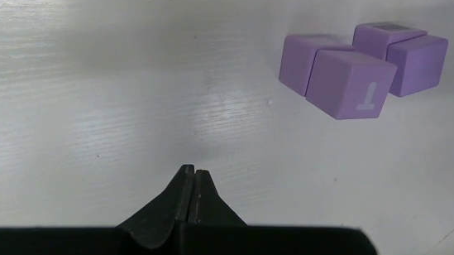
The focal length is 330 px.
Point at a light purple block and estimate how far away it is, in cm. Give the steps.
Position in the image: (418, 58)
Edges: (416, 38), (420, 90)
Size in pixels = sqrt((420 - 416)^2 + (90 - 38)^2) = 52 px
Physical size: about 3.1 cm
Distance from the camera = focal length * physical size / size in pixels = 330 * 3.1 / 52 = 19.7 cm
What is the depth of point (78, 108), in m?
0.184
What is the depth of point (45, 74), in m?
0.171
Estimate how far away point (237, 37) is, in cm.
19.3
